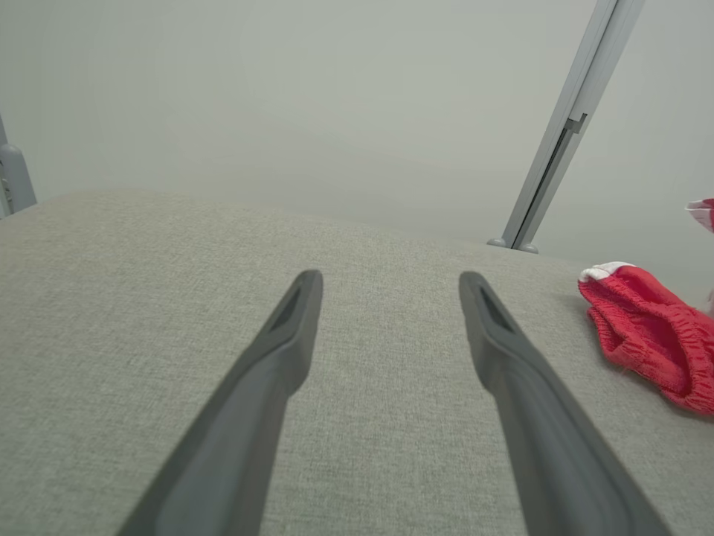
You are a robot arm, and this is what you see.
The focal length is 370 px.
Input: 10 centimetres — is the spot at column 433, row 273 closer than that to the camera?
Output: No
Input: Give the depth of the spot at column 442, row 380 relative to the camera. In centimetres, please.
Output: ~22.8 centimetres
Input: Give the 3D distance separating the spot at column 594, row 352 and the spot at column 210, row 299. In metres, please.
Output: ~0.288 metres
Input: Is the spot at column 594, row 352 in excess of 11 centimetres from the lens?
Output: Yes
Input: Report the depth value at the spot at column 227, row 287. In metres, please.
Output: ~0.283 metres
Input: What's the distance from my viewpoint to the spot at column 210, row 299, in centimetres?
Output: ~27.0 centimetres
